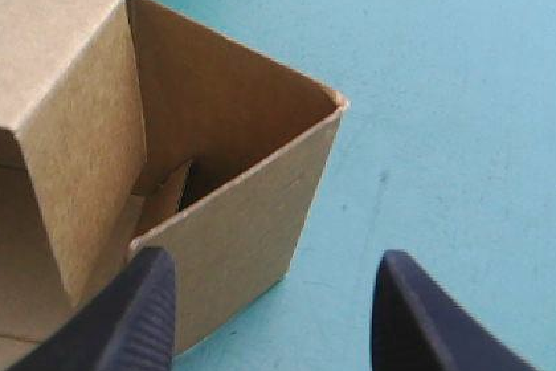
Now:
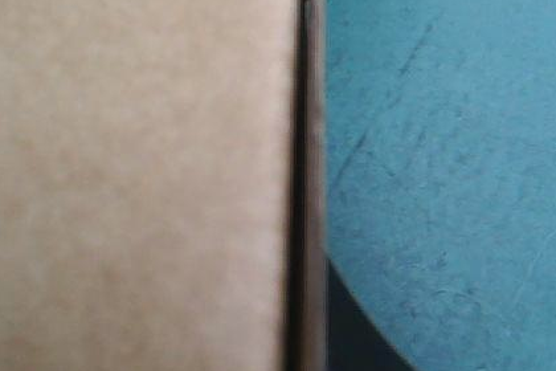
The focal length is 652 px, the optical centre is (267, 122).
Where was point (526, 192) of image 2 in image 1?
hidden
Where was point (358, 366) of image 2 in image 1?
on the gripper
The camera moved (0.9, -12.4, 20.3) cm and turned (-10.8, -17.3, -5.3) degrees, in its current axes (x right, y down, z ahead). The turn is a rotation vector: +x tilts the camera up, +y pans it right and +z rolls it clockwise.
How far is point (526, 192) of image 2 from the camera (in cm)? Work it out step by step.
In image 1: hidden, so can't triangulate
Estimated depth ≈ 24.1 cm
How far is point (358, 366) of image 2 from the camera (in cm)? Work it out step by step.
In image 1: it moves with the camera, so can't triangulate
Estimated depth ≈ 8.1 cm
